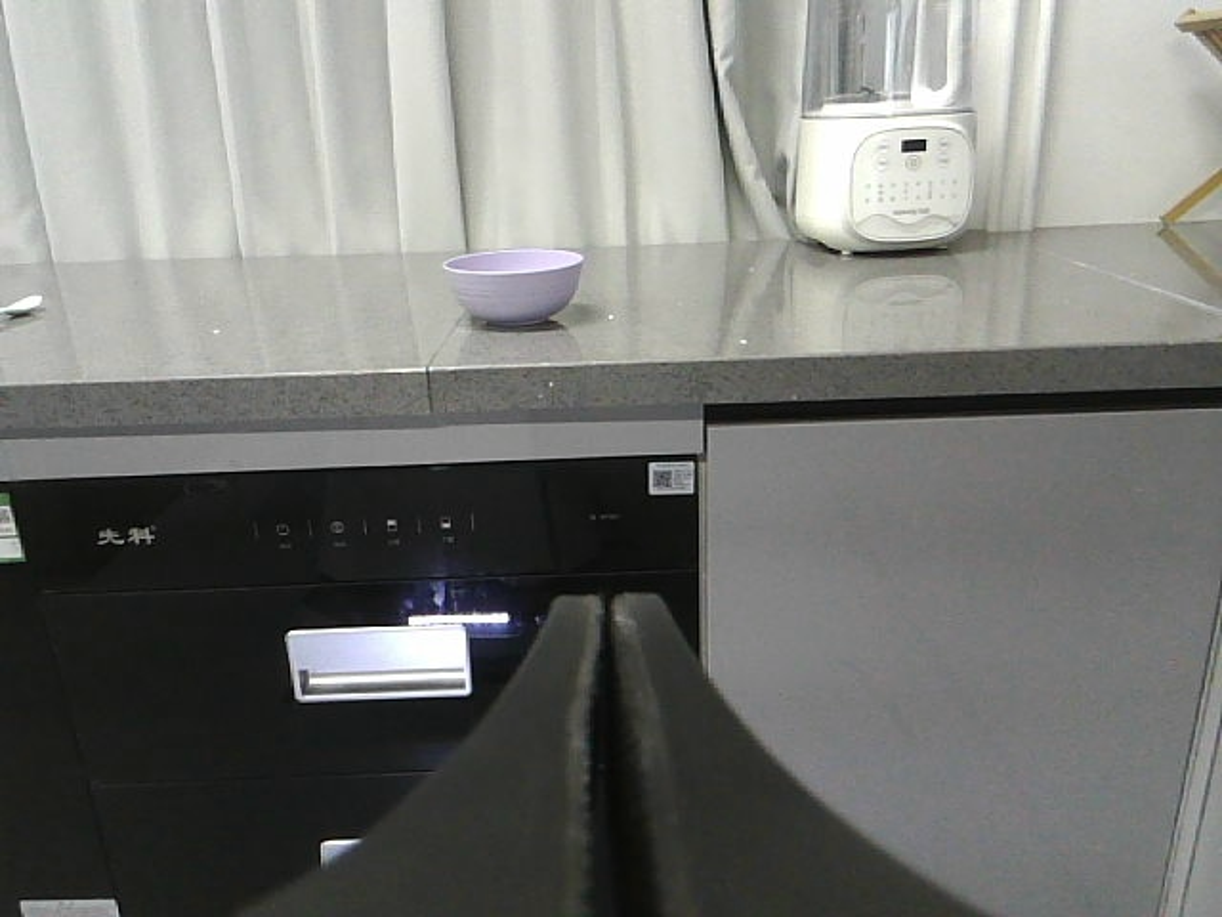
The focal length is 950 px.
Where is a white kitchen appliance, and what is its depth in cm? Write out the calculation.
Location: (888, 119)
Endpoints: (800, 126), (974, 126)
Apparent span = 974 − 800 = 174 px
Actual span ≈ 20.5 cm
Distance = focal length × actual span / apparent span = 950 × 20.5 / 174 = 111.9 cm
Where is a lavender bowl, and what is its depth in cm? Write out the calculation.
Location: (520, 285)
Endpoints: (455, 292), (577, 281)
Apparent span = √((577 − 455)² + (292 − 281)²) = 122 px
Actual span ≈ 11.2 cm
Distance = focal length × actual span / apparent span = 950 × 11.2 / 122 = 87.2 cm
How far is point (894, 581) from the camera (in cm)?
85.2
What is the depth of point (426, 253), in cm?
134.0
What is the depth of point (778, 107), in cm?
133.5
